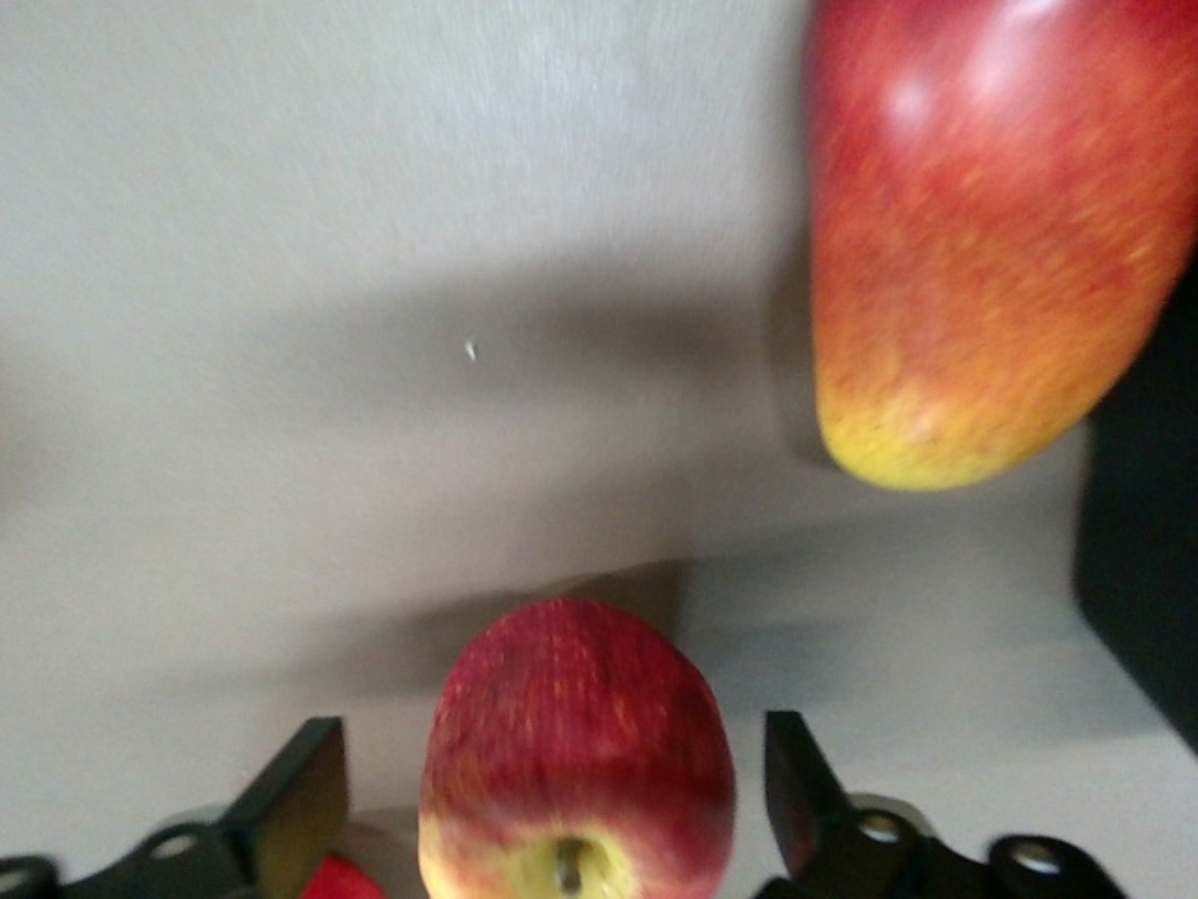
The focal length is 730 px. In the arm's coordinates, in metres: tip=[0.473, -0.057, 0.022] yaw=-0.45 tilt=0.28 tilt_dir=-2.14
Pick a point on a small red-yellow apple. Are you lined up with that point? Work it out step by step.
Small red-yellow apple: at (577, 750)
Where the gripper would land: (559, 732)
Error right in the image ≈ 0.006 m
Error up in the image ≈ 0.017 m, after correcting for the viewing angle (in raw pixels, the point is below the landing spot)
Image right, in the arm's axes = (cos(yaw), sin(yaw)) = (cos(-0.45), sin(-0.45)) = (0.900, -0.435)
Image up, in the arm's axes = (-sin(yaw), cos(yaw)) = (0.435, 0.900)
Move = error right × image right + error up × image up = 0.006 × (0.900, -0.435) + 0.017 × (0.435, 0.900) = (0.013, 0.013) m
Target = tip + move = (0.473, -0.057) + (0.013, 0.013) = (0.486, -0.044) m
Length of the move = √(0.013² + 0.013²) = 0.018 m
Lined up (within 0.02 m)? 0.018 < 0.02, so yes
